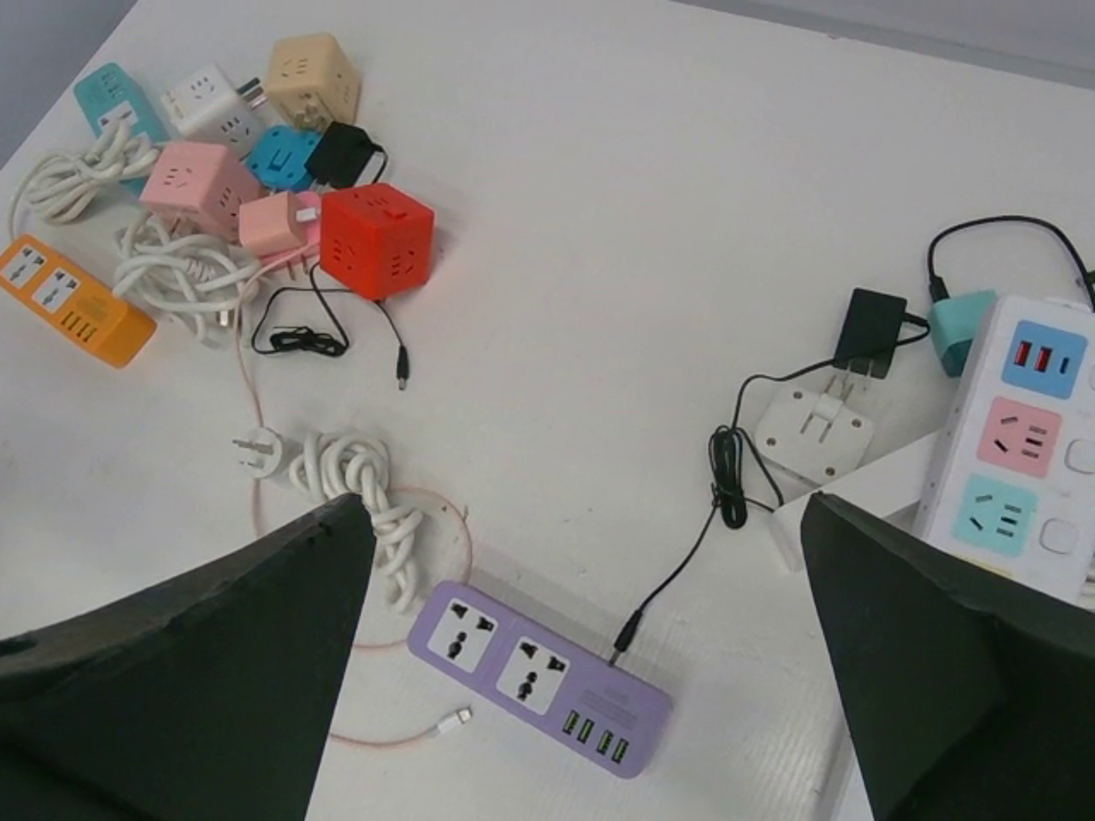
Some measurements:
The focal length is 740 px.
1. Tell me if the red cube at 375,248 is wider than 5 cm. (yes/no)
Yes.
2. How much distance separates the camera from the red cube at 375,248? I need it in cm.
50.1 cm.
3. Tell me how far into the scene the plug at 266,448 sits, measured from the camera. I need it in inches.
19.2 in.
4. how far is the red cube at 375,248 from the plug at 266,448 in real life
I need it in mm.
152 mm.
